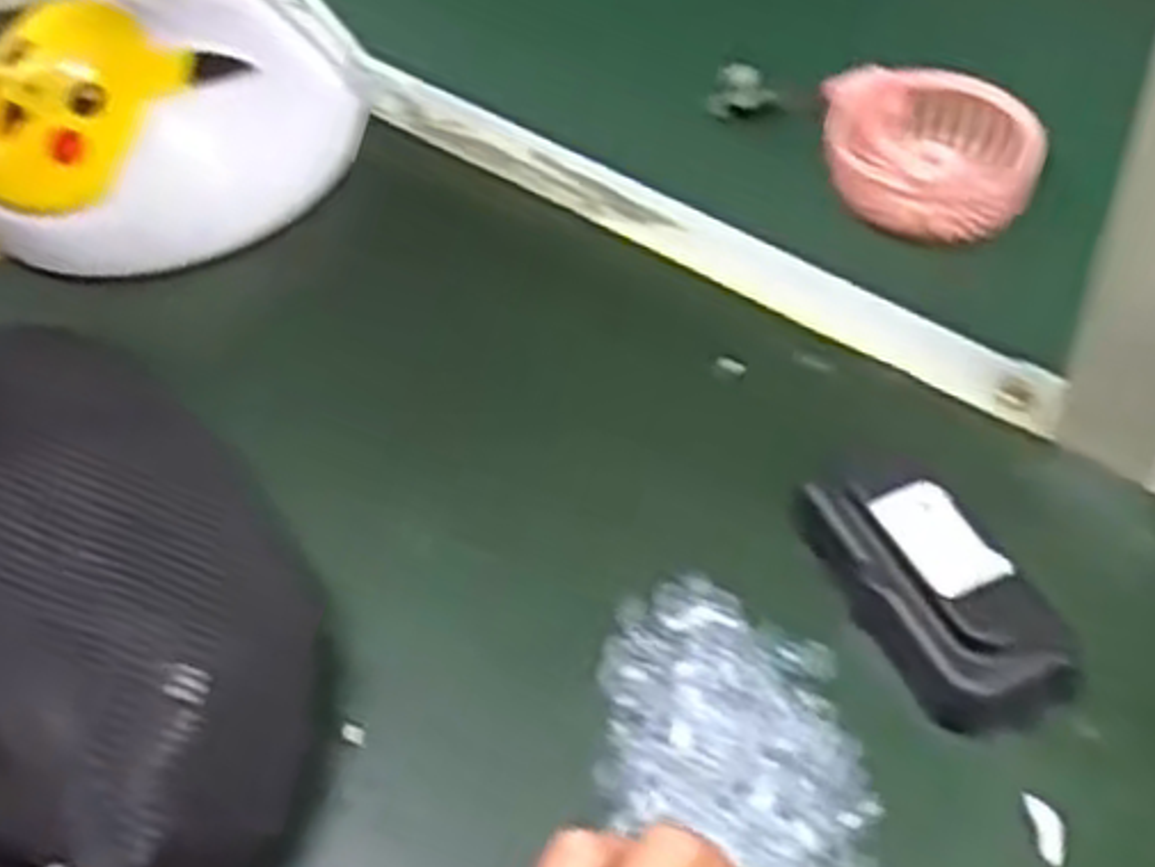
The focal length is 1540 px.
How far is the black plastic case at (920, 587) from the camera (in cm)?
50.2
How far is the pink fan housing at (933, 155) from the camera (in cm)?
69.7
